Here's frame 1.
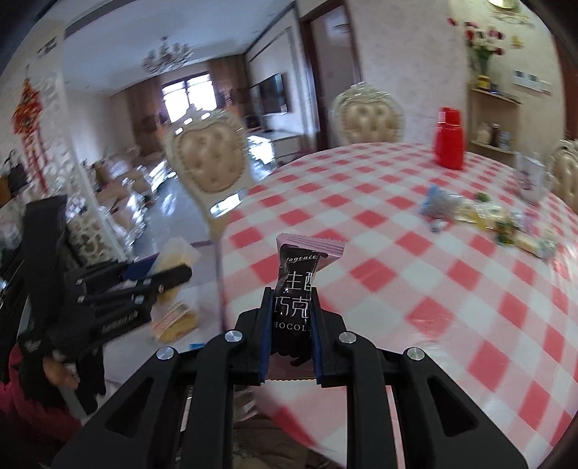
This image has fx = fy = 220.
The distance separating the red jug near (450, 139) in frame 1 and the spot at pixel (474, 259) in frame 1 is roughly 56 cm.
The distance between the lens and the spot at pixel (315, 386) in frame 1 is 20 cm.
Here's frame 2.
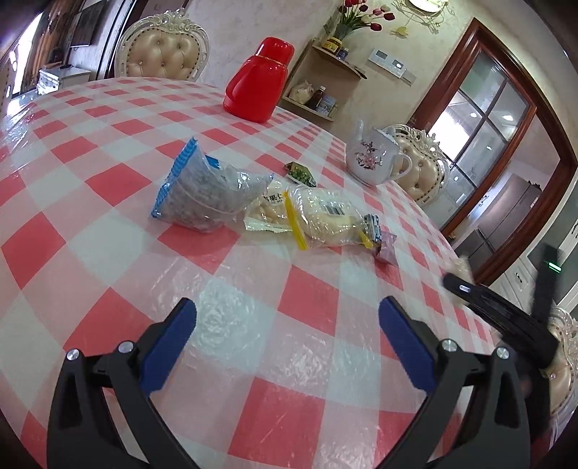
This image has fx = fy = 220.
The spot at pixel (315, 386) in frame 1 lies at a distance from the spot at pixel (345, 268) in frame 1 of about 19 cm.
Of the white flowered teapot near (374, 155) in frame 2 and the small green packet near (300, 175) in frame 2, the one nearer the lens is the small green packet.
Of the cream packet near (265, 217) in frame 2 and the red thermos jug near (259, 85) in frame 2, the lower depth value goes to the cream packet.
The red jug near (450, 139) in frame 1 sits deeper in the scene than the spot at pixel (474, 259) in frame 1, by 30 cm.
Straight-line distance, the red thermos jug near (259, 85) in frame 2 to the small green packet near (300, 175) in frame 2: 30 cm.
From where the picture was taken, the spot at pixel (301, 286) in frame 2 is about 20 cm away.
